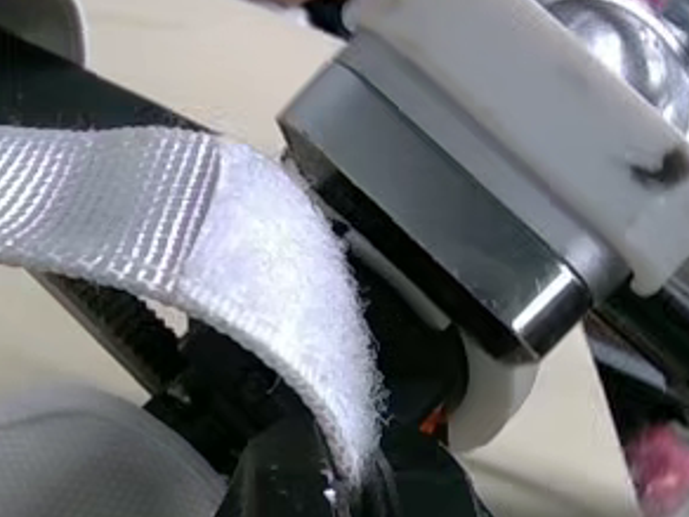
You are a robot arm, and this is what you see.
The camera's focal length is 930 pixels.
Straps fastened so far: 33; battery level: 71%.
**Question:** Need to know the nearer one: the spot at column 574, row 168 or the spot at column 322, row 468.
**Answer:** spot at column 322, row 468

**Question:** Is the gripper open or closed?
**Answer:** It can't be told for sure, because the gripper's jaws aren't clearly visible.

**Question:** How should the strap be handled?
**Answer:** Pinch it by its flat edges and keep the fuzzy side from catching on nearby parts.

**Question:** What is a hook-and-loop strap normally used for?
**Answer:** It is used to fasten or bundle things together so they can be easily released.

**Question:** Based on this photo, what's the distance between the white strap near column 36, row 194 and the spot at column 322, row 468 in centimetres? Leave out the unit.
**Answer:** 3.6

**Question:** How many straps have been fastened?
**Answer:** 33 straps

